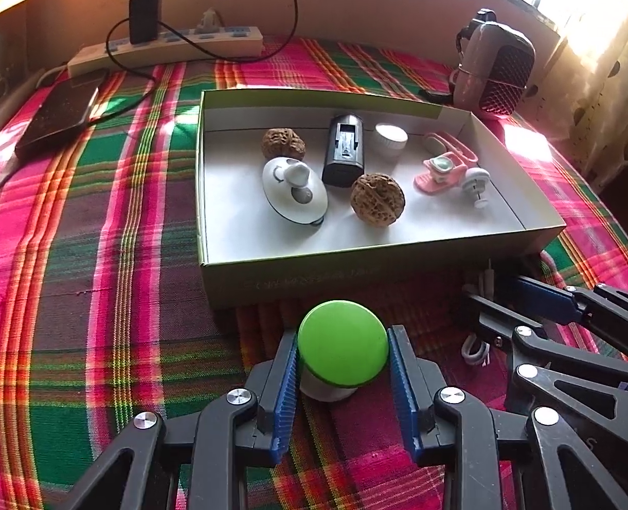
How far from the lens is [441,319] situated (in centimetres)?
15.6

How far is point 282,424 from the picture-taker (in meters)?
0.076

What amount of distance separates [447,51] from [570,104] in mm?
355

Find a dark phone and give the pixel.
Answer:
[60,111]

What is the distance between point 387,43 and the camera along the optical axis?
1.528ft

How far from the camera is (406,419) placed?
0.076 m

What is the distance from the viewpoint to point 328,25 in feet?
1.386

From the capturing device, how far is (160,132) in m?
0.210

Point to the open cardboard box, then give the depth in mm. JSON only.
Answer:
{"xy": [291, 273], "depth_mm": 129}

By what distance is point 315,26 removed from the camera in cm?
42.0

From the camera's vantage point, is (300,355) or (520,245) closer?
(300,355)

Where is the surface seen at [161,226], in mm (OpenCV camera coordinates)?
(-85, -16, 162)

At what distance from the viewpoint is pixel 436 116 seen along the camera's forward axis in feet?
0.831

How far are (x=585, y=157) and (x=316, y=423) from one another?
0.902m

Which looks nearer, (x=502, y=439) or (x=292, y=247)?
(x=502, y=439)

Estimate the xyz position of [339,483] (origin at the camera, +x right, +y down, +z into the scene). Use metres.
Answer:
(0.008, 0.091, 0.102)

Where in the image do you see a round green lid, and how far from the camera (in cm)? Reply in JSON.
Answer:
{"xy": [343, 342], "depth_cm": 10.6}

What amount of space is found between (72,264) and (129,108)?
16.7 cm

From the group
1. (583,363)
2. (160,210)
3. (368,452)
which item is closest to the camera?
(583,363)

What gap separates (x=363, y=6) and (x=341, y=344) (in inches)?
21.00
